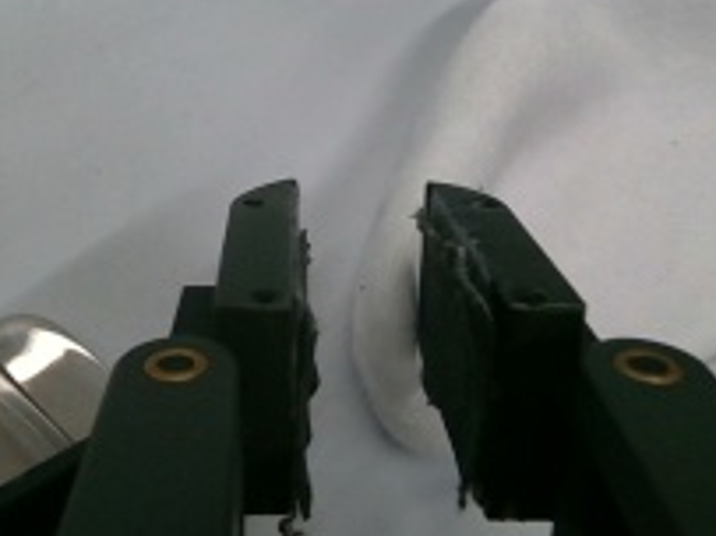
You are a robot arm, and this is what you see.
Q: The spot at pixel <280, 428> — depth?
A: 79 mm
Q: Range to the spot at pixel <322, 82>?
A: 145 mm
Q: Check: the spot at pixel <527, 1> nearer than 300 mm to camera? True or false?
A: true
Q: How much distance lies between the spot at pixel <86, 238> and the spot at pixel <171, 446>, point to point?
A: 65 mm
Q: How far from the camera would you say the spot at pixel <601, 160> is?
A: 159 mm
